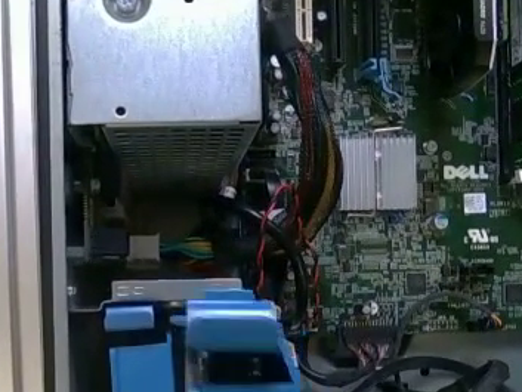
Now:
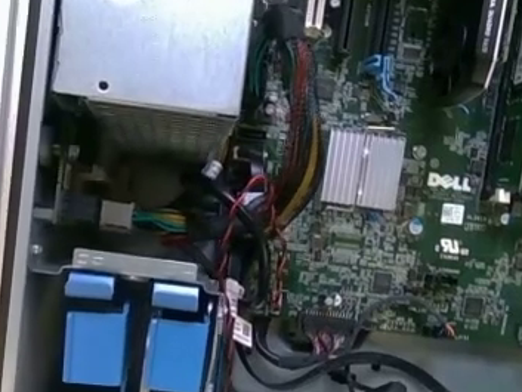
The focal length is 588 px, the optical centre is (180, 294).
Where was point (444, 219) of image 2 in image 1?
[467, 210]
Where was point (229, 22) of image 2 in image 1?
[238, 30]
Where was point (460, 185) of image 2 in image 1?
[477, 173]
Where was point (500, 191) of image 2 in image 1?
[520, 172]
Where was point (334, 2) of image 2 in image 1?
[321, 15]
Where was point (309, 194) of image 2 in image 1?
[334, 199]
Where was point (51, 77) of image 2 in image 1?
[66, 111]
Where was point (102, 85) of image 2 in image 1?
[119, 110]
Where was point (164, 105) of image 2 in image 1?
[185, 121]
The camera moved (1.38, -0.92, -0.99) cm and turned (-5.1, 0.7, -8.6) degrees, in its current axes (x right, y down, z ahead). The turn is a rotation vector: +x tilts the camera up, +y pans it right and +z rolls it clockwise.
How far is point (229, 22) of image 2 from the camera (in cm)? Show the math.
Match in image 1: (238, 30)
Lens distortion: small
Without the rotation = (238, 30) rotated by (5.1, -0.7, 8.6) degrees = (278, -23)
Disparity in x = 278 - 229 = 49 px
Pixels from centre = 278 - 180 = 98 px
Depth = (focal length * move right - pixels from centre * move ahead) / disparity = (588 * 1.38 - 98 * (-0.99)) / 49 = (811.44 - (-97.02)) / 49 = 908.46 / 49 = 18.5 cm
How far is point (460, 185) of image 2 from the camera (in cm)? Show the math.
Match in image 1: (477, 173)
Lens distortion: small
Without the rotation = (477, 173) rotated by (5.1, -0.7, 8.6) degrees = (492, 165)
Disparity in x = 492 - 460 = 32 px
Pixels from centre = 492 - 180 = 312 px
Depth = (focal length * move right - pixels from centre * move ahead) / disparity = (588 * 1.38 - 312 * (-0.99)) / 32 = (811.44 - (-308.88)) / 32 = 1120.32 / 32 = 35.0 cm
